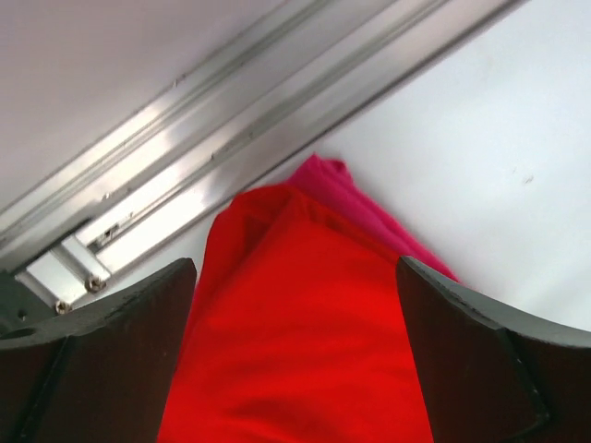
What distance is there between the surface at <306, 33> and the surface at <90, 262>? 20.9 cm.
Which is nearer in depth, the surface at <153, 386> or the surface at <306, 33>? The surface at <153, 386>.
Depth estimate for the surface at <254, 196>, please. 21.1 cm.
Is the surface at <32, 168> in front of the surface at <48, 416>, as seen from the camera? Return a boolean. False
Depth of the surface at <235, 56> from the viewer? 23.7 cm.
